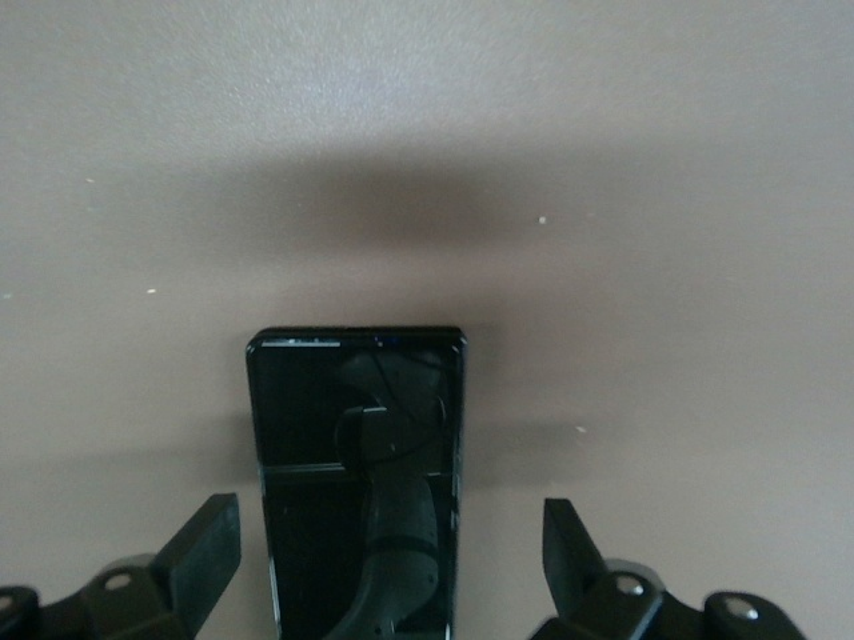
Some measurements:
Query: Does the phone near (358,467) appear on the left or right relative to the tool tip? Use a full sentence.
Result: The lateral correction needed for the phone near (358,467) is to the left.
